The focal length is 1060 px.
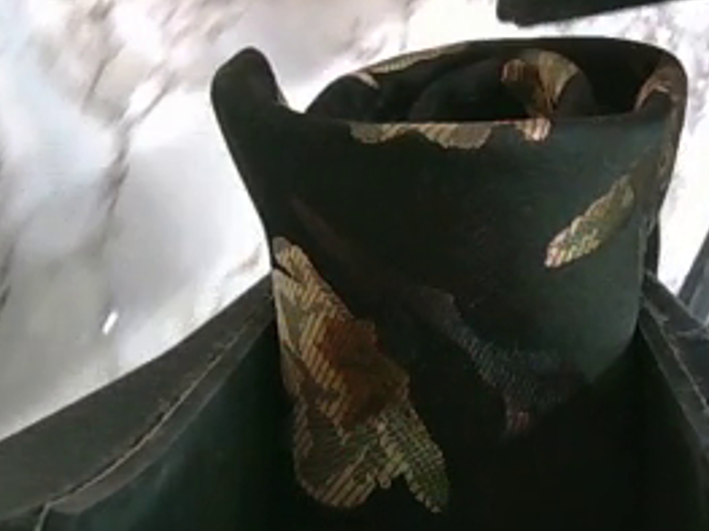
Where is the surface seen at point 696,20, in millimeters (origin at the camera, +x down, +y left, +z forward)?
(-158, -222, 653)

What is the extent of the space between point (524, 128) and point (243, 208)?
18.4 centimetres

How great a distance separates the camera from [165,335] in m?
0.250

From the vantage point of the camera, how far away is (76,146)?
0.236 meters

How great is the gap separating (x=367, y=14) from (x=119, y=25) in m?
0.108

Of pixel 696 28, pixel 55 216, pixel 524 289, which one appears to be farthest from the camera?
pixel 696 28

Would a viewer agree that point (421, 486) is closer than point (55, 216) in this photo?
Yes

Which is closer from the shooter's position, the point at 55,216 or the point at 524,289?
the point at 524,289

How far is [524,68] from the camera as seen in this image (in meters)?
0.131

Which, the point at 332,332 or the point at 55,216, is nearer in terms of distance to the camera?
the point at 332,332

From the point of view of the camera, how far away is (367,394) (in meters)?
0.108

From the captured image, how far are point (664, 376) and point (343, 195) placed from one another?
1.40 inches

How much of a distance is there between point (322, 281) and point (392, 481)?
2.2cm

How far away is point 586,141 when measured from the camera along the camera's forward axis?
99mm

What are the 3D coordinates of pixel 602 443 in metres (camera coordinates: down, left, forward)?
(0.019, -0.026, 0.112)

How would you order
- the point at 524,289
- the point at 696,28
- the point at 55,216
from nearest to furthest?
the point at 524,289, the point at 55,216, the point at 696,28

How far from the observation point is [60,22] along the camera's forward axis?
23.7 centimetres

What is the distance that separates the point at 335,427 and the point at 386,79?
45mm

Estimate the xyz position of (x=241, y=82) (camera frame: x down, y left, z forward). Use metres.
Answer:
(-0.020, 0.012, 0.119)

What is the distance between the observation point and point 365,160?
9.9 centimetres

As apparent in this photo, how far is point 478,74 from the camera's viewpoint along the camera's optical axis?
13.2 centimetres

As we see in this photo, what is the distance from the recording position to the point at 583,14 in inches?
8.00
